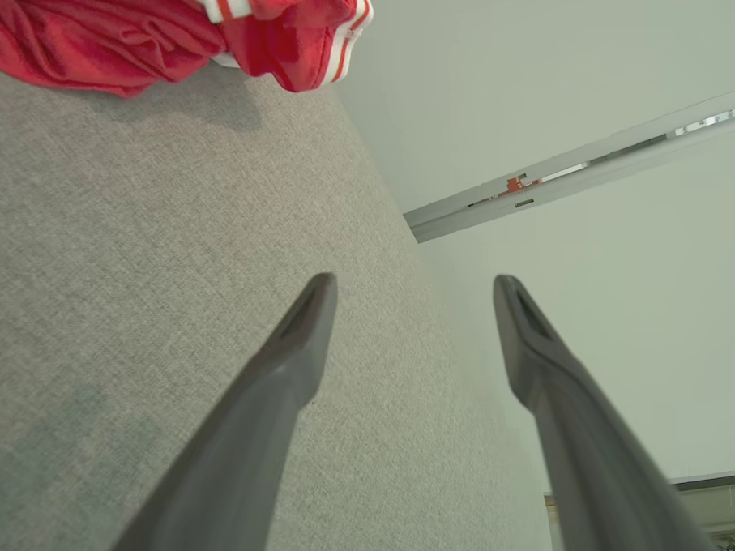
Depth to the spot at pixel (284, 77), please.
0.21 m

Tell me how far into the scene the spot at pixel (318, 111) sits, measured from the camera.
0.34 m

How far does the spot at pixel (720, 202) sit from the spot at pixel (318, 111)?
0.73 m

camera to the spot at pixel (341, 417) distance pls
0.24 m

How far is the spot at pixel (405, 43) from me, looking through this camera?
0.62 m

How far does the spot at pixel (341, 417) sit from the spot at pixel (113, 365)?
0.13 m

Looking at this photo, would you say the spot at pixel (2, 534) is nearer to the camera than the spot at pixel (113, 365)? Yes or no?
Yes

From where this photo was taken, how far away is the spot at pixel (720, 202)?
0.63 m

